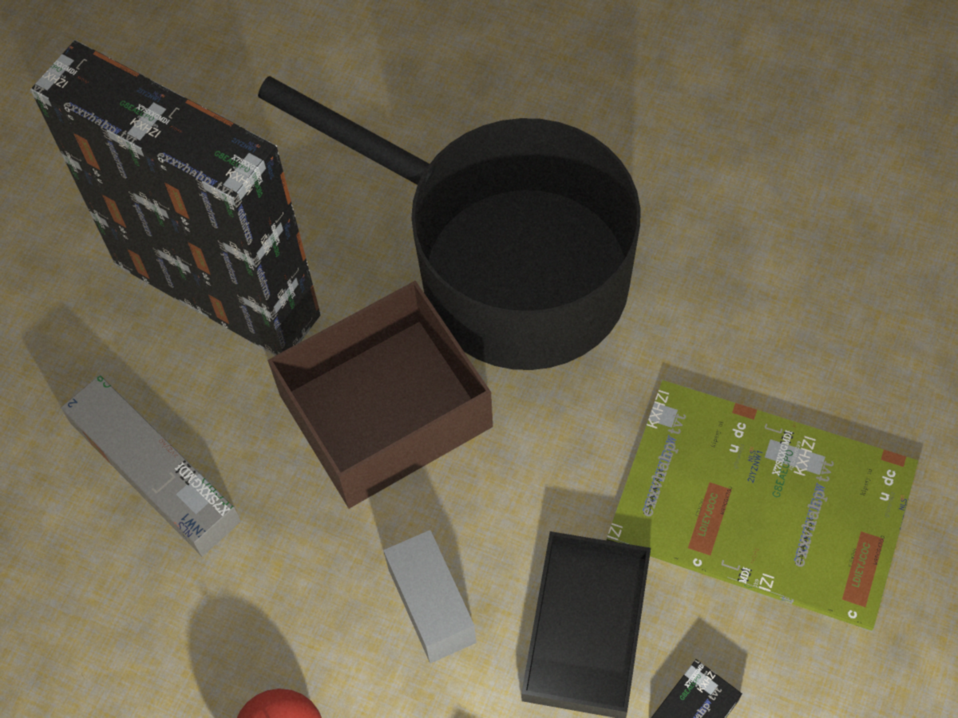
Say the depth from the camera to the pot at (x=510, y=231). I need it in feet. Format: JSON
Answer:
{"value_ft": 4.8}
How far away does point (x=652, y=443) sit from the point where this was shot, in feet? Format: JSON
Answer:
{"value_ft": 4.5}
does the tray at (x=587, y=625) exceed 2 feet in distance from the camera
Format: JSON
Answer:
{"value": true}
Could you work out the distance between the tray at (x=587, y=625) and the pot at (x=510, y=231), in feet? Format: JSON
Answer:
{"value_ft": 1.3}
